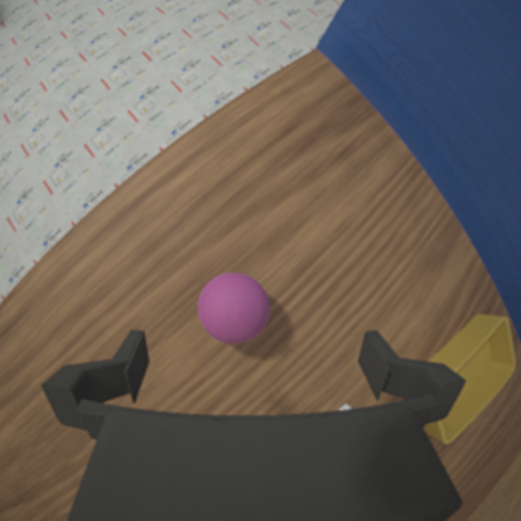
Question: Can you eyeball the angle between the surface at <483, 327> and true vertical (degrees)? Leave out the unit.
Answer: 1

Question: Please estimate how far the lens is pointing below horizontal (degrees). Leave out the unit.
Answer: 78

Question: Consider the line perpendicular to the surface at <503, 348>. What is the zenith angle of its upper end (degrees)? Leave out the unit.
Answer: 89

